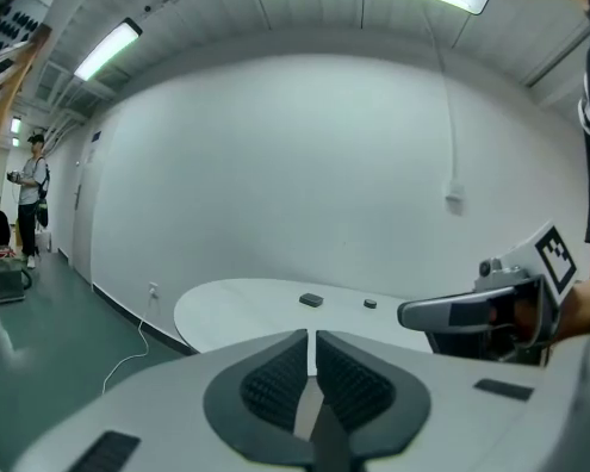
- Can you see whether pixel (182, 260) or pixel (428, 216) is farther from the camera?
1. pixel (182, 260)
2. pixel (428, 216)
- 1
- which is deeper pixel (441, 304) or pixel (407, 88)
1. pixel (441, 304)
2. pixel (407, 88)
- 2
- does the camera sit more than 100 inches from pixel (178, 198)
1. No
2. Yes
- 1
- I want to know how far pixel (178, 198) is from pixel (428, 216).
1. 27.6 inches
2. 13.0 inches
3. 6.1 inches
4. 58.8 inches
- 4
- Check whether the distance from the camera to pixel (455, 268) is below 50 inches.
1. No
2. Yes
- 2
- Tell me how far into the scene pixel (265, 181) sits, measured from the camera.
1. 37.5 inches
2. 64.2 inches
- 1
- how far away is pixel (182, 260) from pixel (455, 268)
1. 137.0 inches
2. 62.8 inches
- 2
